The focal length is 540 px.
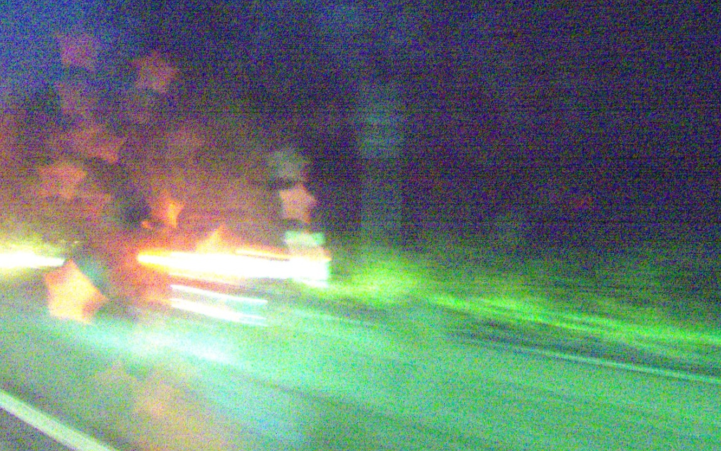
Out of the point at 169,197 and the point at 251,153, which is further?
the point at 169,197

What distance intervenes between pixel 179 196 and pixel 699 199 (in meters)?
14.3

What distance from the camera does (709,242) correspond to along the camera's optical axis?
28.7 ft

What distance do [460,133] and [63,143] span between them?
861 inches

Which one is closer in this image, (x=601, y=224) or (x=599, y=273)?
(x=599, y=273)

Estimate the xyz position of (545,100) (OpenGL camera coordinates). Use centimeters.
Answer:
(409, 272, -1215)

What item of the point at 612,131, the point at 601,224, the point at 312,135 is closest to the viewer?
the point at 601,224

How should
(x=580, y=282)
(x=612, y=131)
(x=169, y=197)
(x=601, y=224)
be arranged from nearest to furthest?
(x=580, y=282)
(x=601, y=224)
(x=612, y=131)
(x=169, y=197)

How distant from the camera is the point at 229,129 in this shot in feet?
61.9

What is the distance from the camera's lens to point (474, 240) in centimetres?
1098

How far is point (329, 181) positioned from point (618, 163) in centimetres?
702

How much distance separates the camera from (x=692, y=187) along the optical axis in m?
10.3

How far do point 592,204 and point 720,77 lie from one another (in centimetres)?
293

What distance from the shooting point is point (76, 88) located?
34352 mm

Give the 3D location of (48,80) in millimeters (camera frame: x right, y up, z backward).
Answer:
(-24471, 11033, -40360)

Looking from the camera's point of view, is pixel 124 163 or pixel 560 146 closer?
pixel 560 146

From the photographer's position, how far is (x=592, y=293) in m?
8.53

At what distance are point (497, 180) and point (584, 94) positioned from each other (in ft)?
8.37

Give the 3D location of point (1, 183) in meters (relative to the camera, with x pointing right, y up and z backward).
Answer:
(-21.57, 2.42, -31.07)

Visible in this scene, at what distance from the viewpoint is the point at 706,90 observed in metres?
9.08

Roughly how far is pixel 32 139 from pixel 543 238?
3111cm

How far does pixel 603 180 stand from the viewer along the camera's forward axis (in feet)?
37.5

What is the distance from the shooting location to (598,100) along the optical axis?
11735 mm
